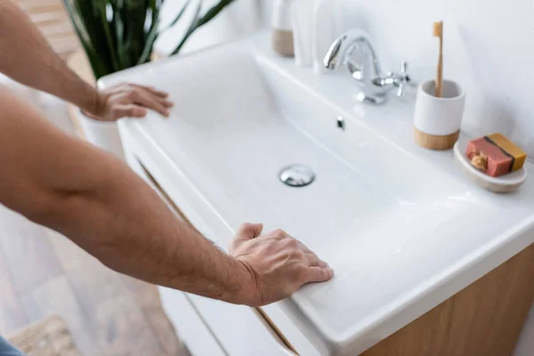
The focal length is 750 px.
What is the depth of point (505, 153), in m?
1.102
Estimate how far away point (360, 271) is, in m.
1.032
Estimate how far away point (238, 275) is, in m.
0.989
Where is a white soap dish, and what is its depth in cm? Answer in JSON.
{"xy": [486, 179], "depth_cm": 110.0}
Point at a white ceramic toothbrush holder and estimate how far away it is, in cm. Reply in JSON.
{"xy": [439, 115], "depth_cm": 114.8}
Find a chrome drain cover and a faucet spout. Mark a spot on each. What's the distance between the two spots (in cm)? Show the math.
Chrome drain cover: pixel (297, 175), depth ≈ 133.4 cm
Faucet spout: pixel (362, 66), depth ≈ 127.1 cm
Difference in the image plane ≈ 21.4 cm
Depth difference = 133.4 - 127.1 = 6.3 cm
Straight-line distance = sqrt(difference in the image plane^2 + depth difference^2) = sqrt(21.4^2 + 6.3^2) = 22.3 cm
